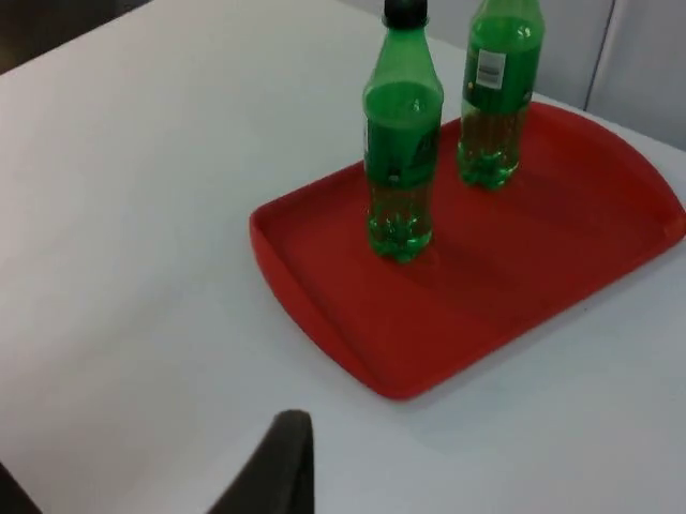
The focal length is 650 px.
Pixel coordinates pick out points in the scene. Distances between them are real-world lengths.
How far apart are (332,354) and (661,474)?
25.3 cm

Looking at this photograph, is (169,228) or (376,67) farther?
(169,228)

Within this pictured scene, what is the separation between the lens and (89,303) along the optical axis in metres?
0.597

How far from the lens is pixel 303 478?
91 mm

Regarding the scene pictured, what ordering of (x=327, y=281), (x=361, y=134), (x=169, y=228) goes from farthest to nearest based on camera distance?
(x=361, y=134), (x=169, y=228), (x=327, y=281)

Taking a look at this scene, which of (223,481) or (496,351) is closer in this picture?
(223,481)

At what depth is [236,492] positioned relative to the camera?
0.085 metres

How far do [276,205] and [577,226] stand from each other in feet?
0.952

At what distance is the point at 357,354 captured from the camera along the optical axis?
53.4 cm

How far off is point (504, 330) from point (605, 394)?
0.090 meters

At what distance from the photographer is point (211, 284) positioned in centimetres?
60.3

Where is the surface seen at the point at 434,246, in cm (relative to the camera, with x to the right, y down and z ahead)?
(8.8, -2.7, 61.4)

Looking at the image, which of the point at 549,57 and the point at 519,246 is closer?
the point at 519,246

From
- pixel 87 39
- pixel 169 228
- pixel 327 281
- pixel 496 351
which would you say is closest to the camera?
pixel 496 351

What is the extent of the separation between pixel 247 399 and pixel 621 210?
0.396 m

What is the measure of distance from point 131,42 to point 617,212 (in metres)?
0.655

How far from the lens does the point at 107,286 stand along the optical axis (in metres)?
0.610

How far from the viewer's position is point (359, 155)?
27.92 inches

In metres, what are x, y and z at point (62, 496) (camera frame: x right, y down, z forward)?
(-0.202, 0.161, 0.479)

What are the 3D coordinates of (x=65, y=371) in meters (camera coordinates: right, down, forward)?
(-0.230, 0.080, 0.550)

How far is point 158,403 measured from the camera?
1.723ft

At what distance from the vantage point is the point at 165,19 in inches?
36.29

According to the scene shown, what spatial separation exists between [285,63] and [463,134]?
1.002 ft
